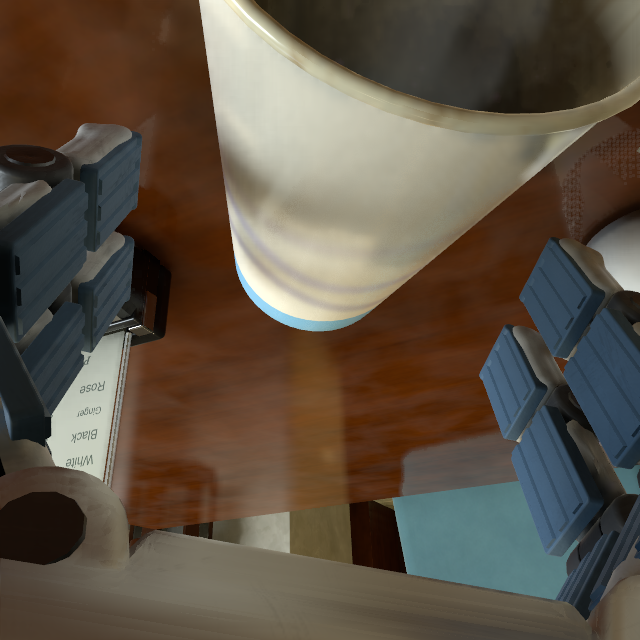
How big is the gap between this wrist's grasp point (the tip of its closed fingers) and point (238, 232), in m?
0.033

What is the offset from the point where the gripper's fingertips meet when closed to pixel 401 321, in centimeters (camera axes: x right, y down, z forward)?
(4.3, 1.1, 17.0)

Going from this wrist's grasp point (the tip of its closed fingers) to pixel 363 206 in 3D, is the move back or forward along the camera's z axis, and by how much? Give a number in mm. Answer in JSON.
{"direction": "back", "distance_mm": 39}

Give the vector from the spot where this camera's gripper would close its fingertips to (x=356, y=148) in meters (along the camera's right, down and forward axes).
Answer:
(0.003, -0.018, -0.056)

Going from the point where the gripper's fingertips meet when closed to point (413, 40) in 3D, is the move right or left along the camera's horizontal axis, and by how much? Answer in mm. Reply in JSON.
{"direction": "right", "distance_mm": 24}

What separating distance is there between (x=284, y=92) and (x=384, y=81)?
0.098 metres

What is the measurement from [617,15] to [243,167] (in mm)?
82

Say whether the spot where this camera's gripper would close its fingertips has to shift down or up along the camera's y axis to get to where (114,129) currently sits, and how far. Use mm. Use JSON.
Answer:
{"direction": "up", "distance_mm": 33}

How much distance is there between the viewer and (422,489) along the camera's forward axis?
0.695 metres

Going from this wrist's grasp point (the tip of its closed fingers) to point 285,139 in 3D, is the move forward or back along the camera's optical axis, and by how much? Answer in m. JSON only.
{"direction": "back", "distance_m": 0.048}

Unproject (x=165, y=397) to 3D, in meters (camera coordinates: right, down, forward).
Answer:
(-0.109, 0.055, 0.405)

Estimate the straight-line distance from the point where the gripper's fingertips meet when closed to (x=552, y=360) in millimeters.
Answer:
63

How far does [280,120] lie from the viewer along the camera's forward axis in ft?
0.317

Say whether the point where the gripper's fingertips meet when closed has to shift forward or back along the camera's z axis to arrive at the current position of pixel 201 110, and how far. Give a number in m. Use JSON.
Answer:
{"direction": "forward", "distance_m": 0.039}

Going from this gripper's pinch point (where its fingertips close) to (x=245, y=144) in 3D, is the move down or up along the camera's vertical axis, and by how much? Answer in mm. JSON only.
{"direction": "up", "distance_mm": 25}

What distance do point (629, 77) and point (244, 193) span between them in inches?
3.19

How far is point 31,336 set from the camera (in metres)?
0.112

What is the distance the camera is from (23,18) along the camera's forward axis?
158 millimetres

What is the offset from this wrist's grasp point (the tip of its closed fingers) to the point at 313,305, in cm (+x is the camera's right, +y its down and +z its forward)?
(-0.5, 0.5, 2.5)

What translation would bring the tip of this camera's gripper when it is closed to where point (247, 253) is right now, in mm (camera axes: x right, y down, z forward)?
(-24, -9, 18)
